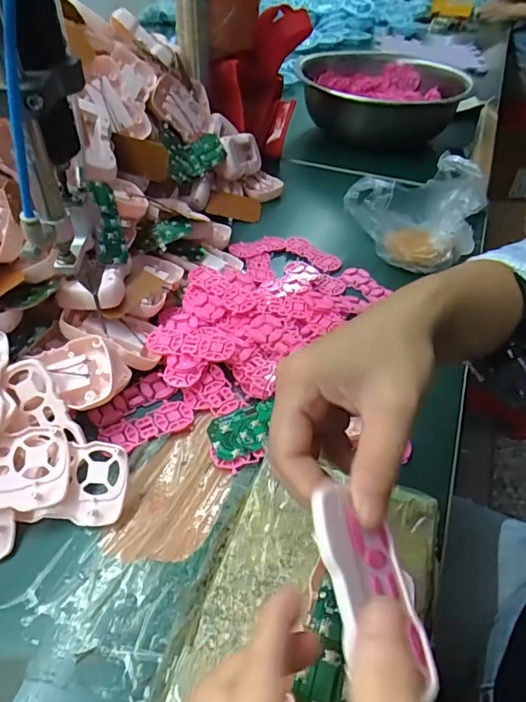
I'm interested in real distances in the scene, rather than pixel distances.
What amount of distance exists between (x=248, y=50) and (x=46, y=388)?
57.0 centimetres

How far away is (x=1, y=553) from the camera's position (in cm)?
30.5

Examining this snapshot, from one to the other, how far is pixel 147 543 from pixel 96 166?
1.112 feet

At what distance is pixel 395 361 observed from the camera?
220 mm

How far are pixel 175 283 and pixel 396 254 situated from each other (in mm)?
256

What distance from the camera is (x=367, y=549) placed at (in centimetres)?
21.3

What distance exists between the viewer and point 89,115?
465 millimetres

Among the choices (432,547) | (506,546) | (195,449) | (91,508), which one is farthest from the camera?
(506,546)

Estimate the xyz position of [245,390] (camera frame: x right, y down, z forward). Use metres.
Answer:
(-0.015, 0.034, 0.411)

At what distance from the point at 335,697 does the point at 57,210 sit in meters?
0.27

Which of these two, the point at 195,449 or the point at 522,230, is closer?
the point at 195,449

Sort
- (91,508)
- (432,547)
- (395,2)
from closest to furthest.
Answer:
(432,547)
(91,508)
(395,2)

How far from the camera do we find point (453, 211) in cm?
53.6

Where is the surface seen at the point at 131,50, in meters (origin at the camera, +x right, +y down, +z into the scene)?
(-0.149, -0.338, 0.536)

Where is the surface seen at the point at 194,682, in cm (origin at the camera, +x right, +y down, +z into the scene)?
(-3.5, 16.8, 24.1)

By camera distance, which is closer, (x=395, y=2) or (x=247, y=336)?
(x=247, y=336)

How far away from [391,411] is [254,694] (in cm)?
11.9

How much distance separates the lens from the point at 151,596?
0.958 feet

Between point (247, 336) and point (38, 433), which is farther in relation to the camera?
point (247, 336)

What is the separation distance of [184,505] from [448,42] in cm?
173.9

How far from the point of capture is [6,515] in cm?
31.5

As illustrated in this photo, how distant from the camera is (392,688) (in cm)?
13.5

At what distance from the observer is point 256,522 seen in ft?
0.99
